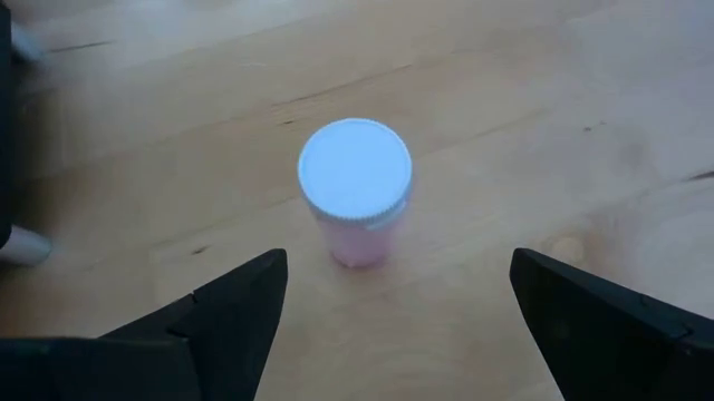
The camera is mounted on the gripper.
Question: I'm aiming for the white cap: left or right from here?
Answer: Left.

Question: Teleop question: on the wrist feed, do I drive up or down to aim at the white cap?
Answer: Up.

